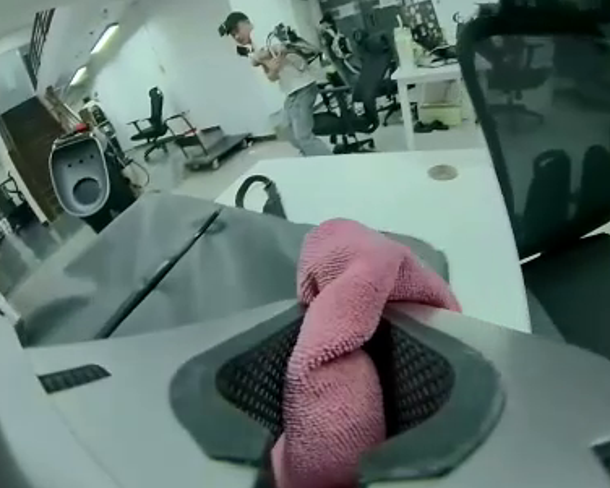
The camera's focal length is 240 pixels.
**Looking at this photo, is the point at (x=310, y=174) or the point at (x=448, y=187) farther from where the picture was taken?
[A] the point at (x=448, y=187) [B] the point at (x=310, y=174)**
B

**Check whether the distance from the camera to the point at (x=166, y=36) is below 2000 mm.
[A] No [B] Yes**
A

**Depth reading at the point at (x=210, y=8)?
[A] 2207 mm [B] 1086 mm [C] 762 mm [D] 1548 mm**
A

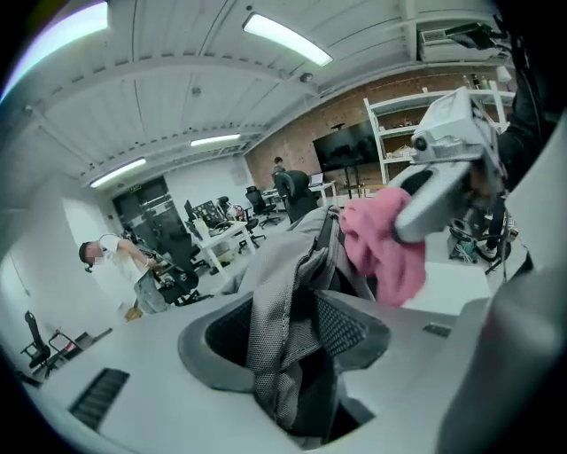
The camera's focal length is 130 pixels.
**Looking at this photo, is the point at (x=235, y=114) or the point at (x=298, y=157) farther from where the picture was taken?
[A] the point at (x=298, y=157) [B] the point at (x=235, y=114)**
A

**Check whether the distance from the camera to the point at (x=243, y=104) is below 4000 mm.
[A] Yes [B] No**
A

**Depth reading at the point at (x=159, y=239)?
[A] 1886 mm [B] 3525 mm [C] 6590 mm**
A

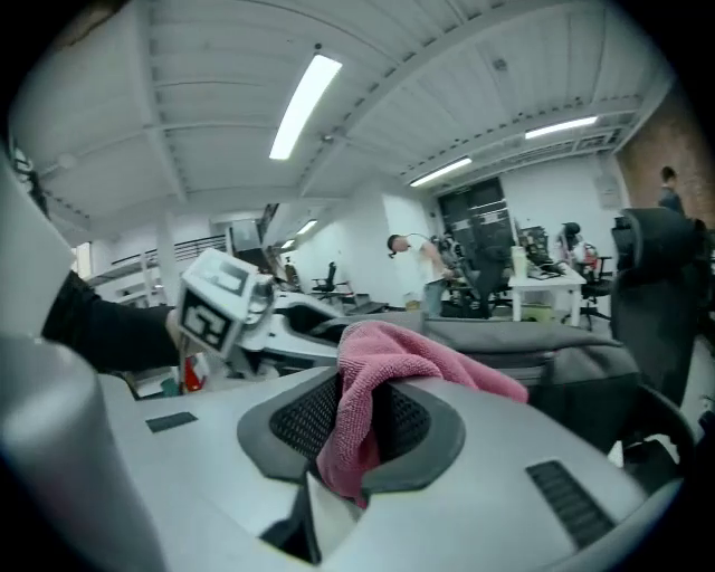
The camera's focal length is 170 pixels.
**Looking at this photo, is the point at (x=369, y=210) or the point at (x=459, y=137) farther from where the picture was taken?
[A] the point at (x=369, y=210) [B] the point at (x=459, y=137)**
A

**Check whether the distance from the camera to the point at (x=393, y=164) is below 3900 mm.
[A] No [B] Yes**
B

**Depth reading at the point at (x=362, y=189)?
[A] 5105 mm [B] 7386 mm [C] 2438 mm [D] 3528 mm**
D

